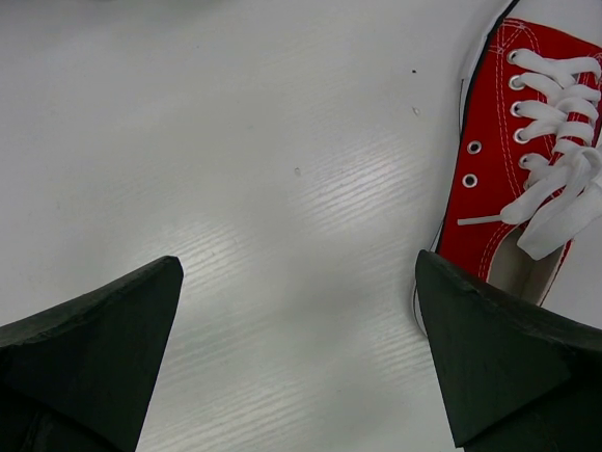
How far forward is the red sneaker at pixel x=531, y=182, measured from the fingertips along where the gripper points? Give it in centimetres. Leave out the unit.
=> 6.5
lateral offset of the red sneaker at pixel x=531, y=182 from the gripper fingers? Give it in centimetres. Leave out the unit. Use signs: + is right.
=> +12.0
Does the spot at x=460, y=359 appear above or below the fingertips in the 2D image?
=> below
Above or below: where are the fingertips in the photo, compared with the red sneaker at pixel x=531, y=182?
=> below
